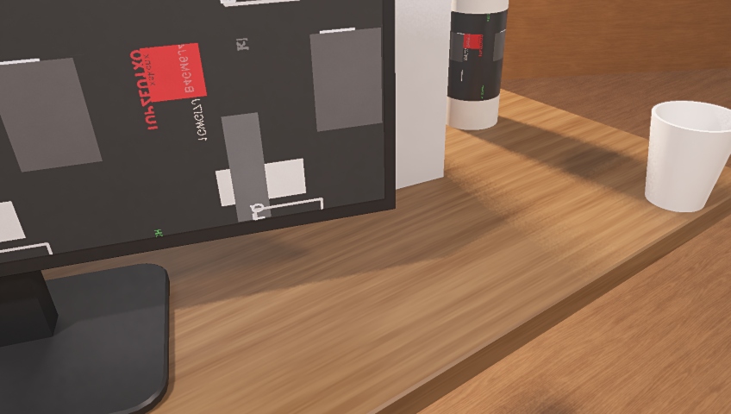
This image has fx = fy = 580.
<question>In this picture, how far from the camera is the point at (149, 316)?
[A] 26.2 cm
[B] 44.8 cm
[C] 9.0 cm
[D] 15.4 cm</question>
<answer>[B]</answer>
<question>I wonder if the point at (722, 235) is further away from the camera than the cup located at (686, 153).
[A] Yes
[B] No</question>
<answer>[A]</answer>
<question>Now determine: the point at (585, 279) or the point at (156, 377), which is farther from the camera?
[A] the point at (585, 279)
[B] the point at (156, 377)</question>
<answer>[A]</answer>
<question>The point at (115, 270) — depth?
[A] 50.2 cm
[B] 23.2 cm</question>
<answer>[A]</answer>
